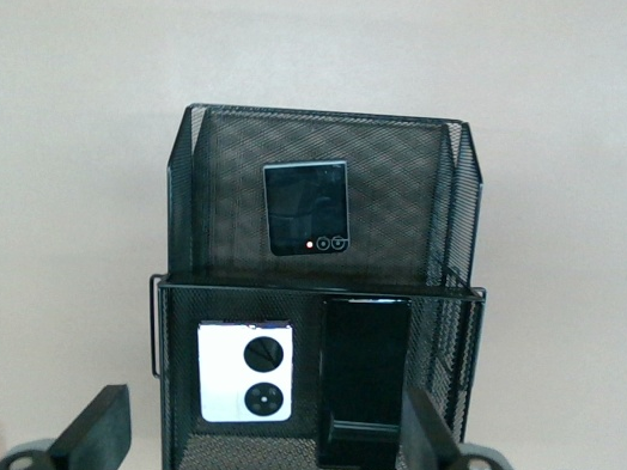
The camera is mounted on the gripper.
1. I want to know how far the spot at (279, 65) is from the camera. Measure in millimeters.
454mm
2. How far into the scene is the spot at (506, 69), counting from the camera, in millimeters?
464mm
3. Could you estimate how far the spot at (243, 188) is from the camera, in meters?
0.477m
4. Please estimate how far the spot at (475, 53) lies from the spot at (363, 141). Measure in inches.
5.5in
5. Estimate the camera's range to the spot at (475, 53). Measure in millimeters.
459mm
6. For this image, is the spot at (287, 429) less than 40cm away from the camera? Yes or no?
no
